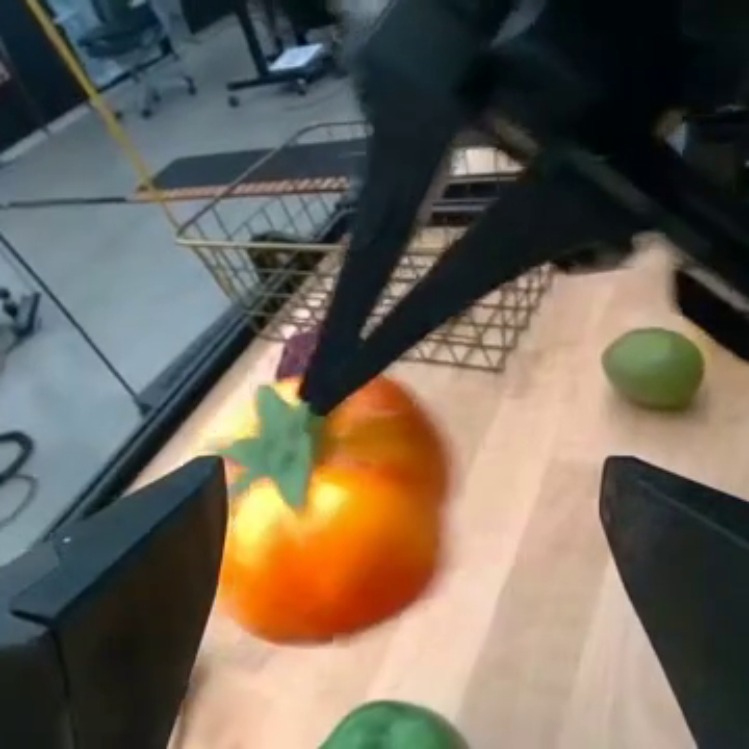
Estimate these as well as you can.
forward gap from the jaw tips along the tool axis to the green pepper at (402, 720)	9.8 centimeters
the lime at (652, 360) fingertip range	34.7 centimeters
wrist frame vert delta from the gripper axis to the green pepper at (402, 720)	down by 15.1 centimeters
